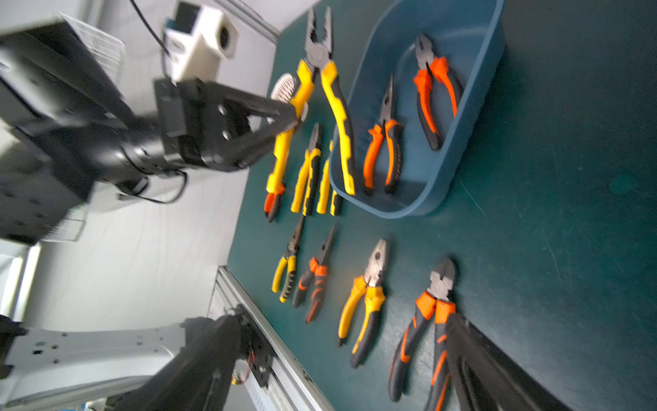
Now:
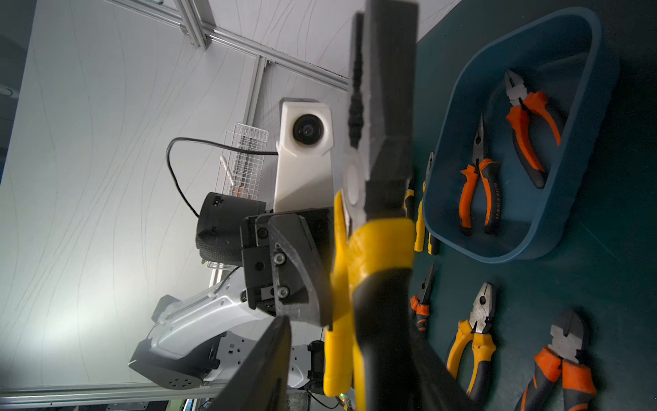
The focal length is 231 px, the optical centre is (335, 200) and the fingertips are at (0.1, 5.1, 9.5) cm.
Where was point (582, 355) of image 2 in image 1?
[451, 294]
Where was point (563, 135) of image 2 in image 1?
[461, 102]
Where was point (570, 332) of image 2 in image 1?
[444, 276]
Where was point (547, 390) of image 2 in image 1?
[423, 327]
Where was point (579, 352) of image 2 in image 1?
[449, 292]
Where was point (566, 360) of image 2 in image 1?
[440, 300]
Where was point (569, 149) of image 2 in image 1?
[464, 115]
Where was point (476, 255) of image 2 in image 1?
[377, 211]
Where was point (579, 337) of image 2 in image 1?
[450, 279]
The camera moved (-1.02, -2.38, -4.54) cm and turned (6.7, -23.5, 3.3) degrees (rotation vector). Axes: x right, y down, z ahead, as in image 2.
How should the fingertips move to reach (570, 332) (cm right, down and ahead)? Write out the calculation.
Same point in image 1: (444, 276)
Lens distortion: small
Corrected for the turn = (444, 276) rotated by (-6.7, 23.5, -3.3) degrees = (620, 332)
Disparity in x = 620 − 570 = 50 px
Pixels from centre = 620 − 335 = 285 px
Depth = (focal length × move right − pixels from centre × move ahead) / disparity = (231 × (-1.02) − 285 × (-4.54)) / 50 = (-235.62 − (-1293.9)) / 50 = 1058.28 / 50 = 21.2 cm
Right of the camera ≈ 21.6 cm
Down from the camera ≈ 11.4 cm
Offset = (right, down, depth) − fingertips = (21.6, 11.4, 21.2) − (0.1, 5.1, 9.5) = (21.5, 6.3, 11.7) cm
Between the fingers? no
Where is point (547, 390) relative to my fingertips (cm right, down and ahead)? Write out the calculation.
Same point in image 1: (423, 327)
Lens distortion: small
Corrected for the turn = (423, 327) rotated by (-6.7, 23.5, -3.3) degrees = (591, 406)
Disparity in x = 591 − 547 = 44 px
Pixels from centre = 591 − 335 = 256 px
Depth = (focal length × move right − pixels from centre × move ahead) / disparity = (231 × (-1.02) − 256 × (-4.54)) / 44 = (-235.62 − (-1162.24)) / 44 = 926.62 / 44 = 21.1 cm
Right of the camera ≈ 19.4 cm
Down from the camera ≈ 16.3 cm
Offset = (right, down, depth) − fingertips = (19.4, 16.3, 21.1) − (0.1, 5.1, 9.5) = (19.3, 11.2, 11.6) cm
Between the fingers? no
